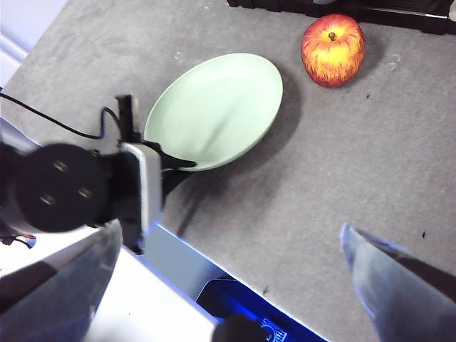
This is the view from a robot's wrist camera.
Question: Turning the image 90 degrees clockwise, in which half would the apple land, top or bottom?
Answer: bottom

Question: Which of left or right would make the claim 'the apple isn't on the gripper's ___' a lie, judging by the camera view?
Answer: right

